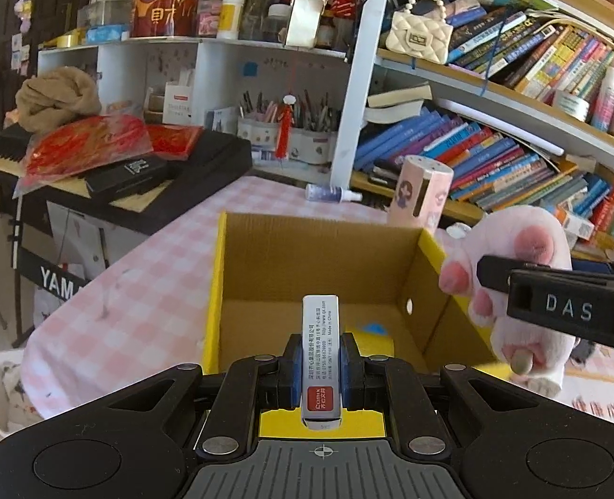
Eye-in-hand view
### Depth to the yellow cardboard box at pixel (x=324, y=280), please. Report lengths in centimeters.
42.0 cm

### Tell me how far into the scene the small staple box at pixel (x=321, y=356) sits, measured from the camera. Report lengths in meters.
0.117 m

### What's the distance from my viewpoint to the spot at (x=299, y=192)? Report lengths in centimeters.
73.7 cm

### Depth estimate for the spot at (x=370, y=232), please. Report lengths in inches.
15.5 in

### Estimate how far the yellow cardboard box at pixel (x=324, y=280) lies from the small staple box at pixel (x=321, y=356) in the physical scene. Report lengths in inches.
11.9 in

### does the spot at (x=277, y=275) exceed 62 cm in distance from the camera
Nope

